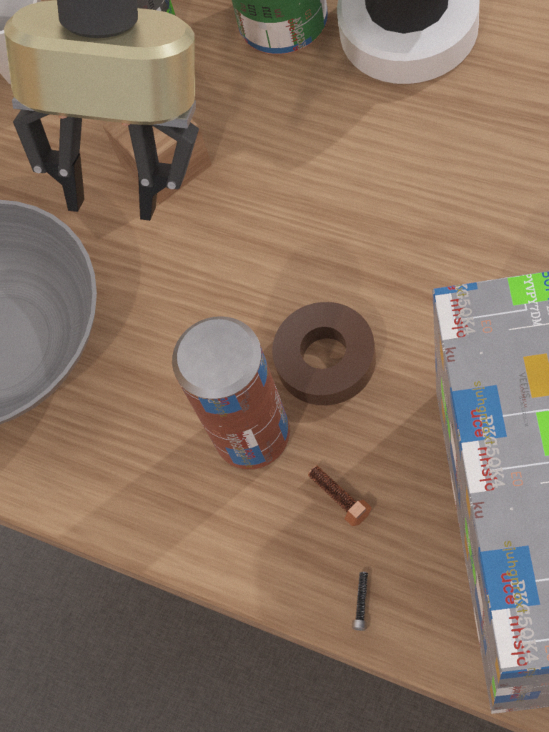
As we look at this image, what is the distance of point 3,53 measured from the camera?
34.37 inches

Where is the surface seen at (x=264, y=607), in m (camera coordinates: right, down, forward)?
(-0.006, 0.156, 0.715)

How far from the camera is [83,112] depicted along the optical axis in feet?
1.88

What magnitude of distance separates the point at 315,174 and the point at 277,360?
16.7 centimetres

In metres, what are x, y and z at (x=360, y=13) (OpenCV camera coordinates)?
(0.067, -0.273, 0.859)

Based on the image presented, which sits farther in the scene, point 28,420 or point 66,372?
point 28,420

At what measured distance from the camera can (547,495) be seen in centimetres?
56.3

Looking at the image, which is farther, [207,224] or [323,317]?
[207,224]

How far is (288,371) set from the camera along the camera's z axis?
2.495 ft

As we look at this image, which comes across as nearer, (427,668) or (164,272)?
(427,668)

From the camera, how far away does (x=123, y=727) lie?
1.55m

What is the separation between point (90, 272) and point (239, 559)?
222 mm

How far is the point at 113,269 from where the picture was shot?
32.97 inches

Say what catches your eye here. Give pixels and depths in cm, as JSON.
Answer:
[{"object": "bolt", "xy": [341, 497], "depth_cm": 72.6}]

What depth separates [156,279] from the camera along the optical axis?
82.8 cm

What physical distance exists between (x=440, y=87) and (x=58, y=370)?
365 millimetres

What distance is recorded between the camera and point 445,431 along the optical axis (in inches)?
27.90

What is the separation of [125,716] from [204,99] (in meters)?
0.98
